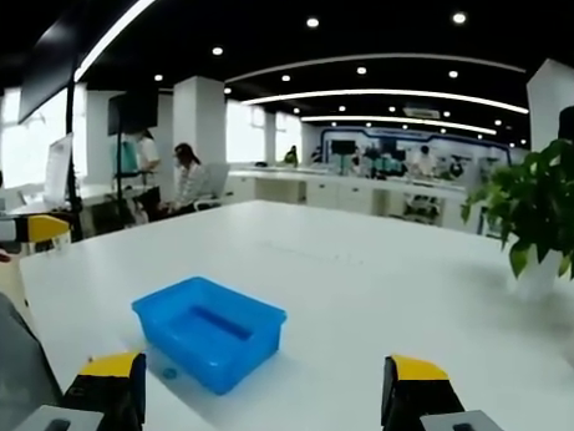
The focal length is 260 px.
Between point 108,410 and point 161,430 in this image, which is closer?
point 108,410

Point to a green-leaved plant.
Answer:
(545, 204)

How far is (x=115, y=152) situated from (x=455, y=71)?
455.7cm

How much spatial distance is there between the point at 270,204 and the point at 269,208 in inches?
3.30

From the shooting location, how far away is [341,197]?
2.745 m

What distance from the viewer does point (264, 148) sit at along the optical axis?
5545 millimetres

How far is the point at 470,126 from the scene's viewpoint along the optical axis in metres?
4.224

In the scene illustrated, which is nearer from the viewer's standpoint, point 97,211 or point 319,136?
point 97,211

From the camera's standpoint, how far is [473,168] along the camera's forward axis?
2598 millimetres

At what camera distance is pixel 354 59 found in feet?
10.749

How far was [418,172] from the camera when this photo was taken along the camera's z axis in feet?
15.241

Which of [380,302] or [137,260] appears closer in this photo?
[380,302]

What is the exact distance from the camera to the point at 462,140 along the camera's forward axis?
14.270 feet

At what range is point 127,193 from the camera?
6.529 feet

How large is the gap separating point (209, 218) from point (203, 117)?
10.748 feet

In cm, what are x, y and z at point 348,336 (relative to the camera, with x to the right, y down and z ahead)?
(8.7, 16.6, 33.0)

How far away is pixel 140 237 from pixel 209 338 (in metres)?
0.545

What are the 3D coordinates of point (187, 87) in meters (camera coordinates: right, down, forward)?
(-1.516, -2.044, 3.583)
